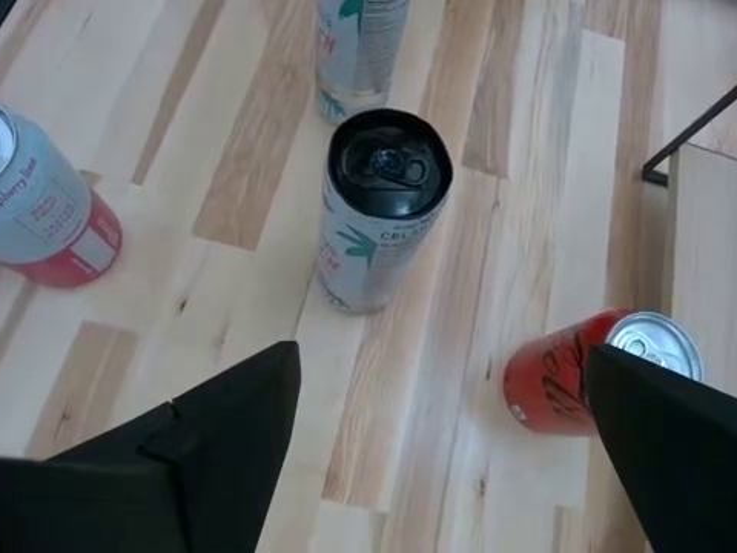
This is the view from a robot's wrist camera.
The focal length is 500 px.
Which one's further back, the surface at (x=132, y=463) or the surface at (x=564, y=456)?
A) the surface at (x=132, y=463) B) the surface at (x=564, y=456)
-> B
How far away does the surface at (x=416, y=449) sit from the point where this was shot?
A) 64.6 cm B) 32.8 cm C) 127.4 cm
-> B
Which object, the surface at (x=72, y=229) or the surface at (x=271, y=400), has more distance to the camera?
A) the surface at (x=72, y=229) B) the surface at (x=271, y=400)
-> A
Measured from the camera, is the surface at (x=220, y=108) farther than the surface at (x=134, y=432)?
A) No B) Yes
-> B
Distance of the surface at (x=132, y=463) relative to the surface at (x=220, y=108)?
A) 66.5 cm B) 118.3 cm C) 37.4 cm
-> C
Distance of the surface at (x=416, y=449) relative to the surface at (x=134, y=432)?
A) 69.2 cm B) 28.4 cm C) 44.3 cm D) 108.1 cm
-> B
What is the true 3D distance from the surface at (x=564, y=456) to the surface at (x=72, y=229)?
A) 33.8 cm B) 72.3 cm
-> A
